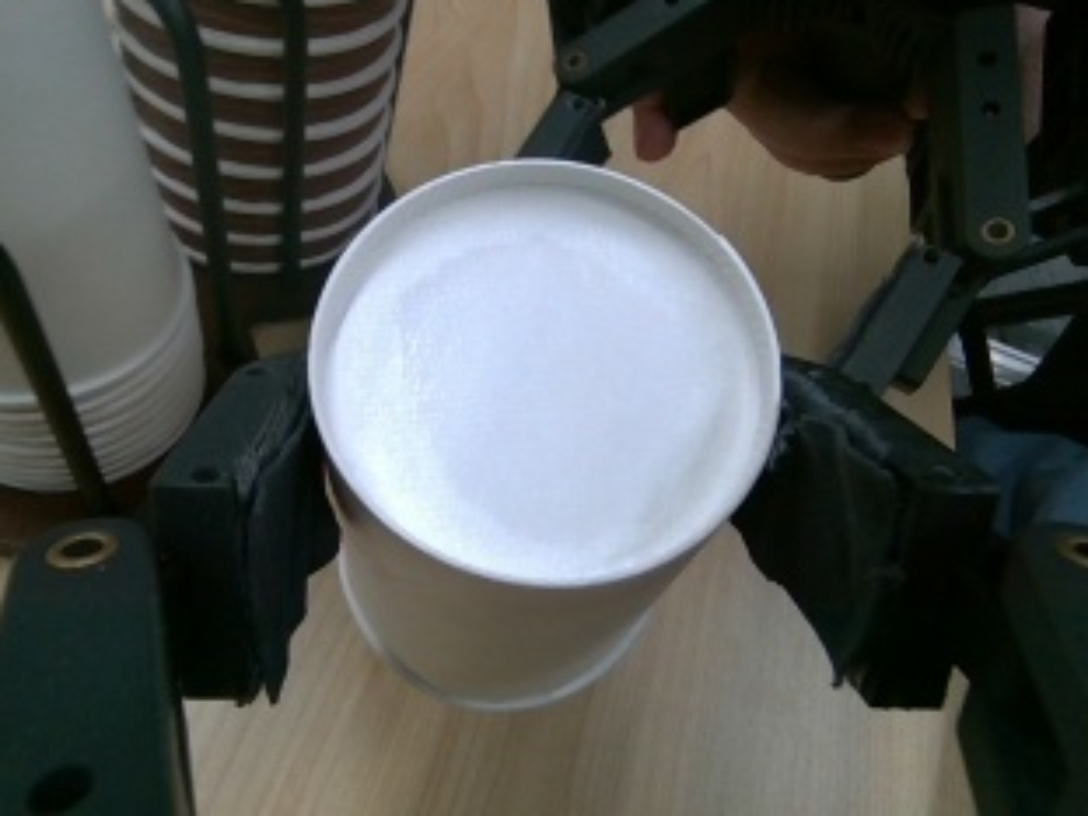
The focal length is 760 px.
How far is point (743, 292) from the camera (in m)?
0.092
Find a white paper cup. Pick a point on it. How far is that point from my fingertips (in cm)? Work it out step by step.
Where the fingertips would meet: pixel (519, 446), depth ~ 11.4 cm
White paper cup: pixel (544, 348), depth ~ 9.1 cm
Ahead = object depth - fingertip depth = 9.1 - 11.4 = -2.3 cm
Right of the fingertips ~ 0.1 cm
Down from the fingertips ~ -1.3 cm
Distance = sqrt(ahead**2 + right**2 + down**2) = sqrt((-2.3)**2 + 0.1**2 + (-1.3)**2) = 2.6 cm
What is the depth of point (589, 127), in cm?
16.6
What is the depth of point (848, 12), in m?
0.161
